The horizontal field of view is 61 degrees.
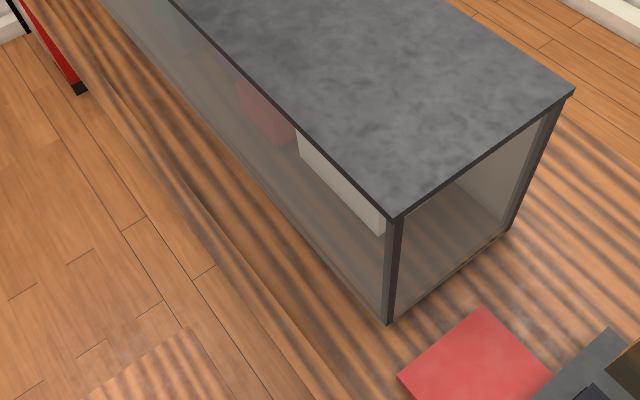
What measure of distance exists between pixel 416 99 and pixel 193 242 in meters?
1.793

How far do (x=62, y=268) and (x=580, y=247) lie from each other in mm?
2175

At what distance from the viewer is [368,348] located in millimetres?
1204

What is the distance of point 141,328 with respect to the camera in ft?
7.601

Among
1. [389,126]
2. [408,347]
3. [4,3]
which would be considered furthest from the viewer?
[4,3]

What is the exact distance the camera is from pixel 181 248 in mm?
2519

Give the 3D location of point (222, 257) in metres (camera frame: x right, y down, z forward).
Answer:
(-0.239, 0.141, 1.338)

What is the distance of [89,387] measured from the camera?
2.194m

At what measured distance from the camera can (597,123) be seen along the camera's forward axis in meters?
2.746

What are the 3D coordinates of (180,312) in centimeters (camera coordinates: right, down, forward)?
(-59.9, 48.3, 234.4)

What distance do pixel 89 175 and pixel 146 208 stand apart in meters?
0.399

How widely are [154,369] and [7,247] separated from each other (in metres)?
1.567

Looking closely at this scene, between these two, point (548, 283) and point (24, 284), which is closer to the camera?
point (548, 283)

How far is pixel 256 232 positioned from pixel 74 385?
1.339 meters

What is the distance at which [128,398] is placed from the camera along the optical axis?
1405mm

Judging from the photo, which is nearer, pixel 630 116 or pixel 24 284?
pixel 24 284

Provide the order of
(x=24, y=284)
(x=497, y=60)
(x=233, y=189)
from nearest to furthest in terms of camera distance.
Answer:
(x=497, y=60) → (x=233, y=189) → (x=24, y=284)

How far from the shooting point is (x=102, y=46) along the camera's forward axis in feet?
6.003

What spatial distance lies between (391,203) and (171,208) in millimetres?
1992

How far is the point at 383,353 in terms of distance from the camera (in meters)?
1.196

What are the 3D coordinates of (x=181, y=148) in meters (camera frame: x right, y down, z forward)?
(-0.395, -0.147, 1.559)

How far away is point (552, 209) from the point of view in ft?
4.475
